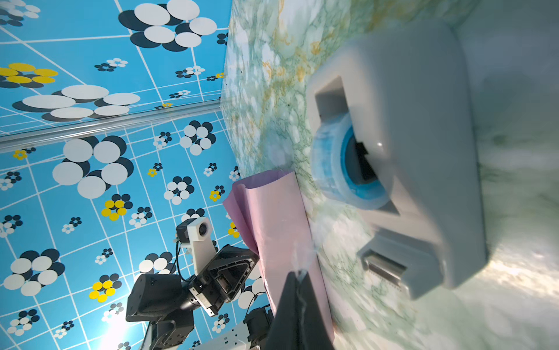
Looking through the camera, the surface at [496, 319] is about 9.9 centimetres away.
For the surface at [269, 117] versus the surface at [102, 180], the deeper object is the surface at [102, 180].
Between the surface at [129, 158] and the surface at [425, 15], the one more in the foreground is the surface at [425, 15].
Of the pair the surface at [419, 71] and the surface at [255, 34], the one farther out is the surface at [255, 34].
